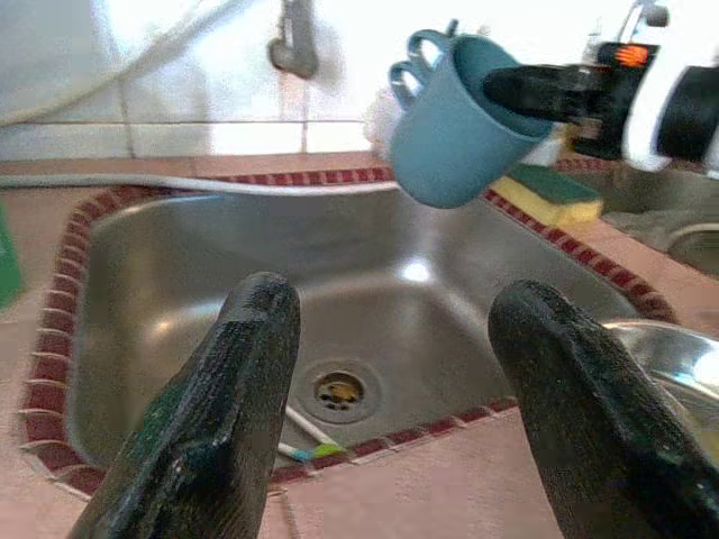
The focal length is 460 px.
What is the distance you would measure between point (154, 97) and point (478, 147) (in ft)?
1.123

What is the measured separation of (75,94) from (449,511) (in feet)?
1.543

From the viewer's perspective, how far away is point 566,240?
42.9 centimetres

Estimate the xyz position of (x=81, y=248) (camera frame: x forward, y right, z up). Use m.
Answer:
(0.338, -0.210, 0.015)

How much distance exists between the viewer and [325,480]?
7.58 inches

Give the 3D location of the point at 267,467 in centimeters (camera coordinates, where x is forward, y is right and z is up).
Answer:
(7.7, -1.6, -3.4)

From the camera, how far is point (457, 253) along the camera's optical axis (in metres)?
0.552

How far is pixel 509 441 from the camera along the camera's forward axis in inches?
8.62

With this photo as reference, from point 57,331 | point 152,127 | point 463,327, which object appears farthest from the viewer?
point 463,327

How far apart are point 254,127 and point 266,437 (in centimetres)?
49.0

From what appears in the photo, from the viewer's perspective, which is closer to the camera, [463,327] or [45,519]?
[45,519]

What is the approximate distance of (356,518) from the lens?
18.0 centimetres

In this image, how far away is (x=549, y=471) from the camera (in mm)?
78

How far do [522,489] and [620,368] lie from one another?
15.6cm

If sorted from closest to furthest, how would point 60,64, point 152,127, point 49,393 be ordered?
point 49,393 → point 60,64 → point 152,127

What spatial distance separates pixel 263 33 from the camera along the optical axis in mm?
467

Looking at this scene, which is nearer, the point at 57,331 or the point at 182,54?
the point at 57,331

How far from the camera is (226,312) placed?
0.086 metres

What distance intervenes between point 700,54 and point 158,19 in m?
0.431

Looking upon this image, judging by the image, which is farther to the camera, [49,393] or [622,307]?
[622,307]

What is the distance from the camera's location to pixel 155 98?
0.458 metres

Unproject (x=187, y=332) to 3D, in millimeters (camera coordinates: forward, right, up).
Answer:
(470, -181, -67)

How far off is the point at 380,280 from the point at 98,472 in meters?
0.422
